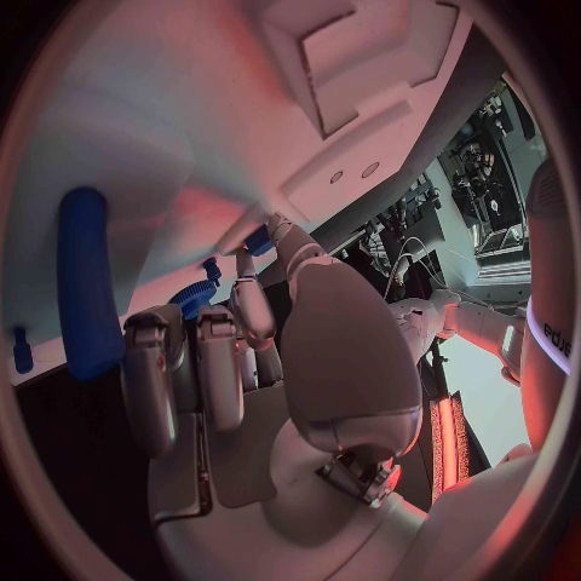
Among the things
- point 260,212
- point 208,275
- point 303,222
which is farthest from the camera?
point 303,222

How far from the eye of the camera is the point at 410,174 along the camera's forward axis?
272mm

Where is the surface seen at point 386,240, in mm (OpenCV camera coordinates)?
(871, -348, 1226)

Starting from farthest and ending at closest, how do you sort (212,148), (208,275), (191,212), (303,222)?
(303,222) > (208,275) > (191,212) > (212,148)

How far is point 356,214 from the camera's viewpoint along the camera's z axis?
35.1cm

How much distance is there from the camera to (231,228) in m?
0.118

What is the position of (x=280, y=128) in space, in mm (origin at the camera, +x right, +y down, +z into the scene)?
(-3, -63, 64)

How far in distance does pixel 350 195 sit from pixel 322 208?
4.6 centimetres

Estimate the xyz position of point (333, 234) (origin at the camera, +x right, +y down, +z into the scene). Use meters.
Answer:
(0.123, -0.117, 0.402)

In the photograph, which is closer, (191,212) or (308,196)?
(191,212)

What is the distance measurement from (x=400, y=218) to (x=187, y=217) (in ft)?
2.714

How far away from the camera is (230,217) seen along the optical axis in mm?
106

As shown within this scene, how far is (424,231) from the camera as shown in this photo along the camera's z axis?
3.403 feet

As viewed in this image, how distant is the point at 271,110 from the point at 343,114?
0.098ft

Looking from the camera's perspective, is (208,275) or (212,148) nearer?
(212,148)

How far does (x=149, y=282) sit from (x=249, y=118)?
11.7 centimetres

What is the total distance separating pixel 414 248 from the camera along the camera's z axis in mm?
1113

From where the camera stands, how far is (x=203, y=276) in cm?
16.4

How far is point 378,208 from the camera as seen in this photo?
1.418ft

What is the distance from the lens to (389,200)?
412 millimetres

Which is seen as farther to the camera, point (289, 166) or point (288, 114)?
point (289, 166)

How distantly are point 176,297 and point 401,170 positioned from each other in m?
0.379
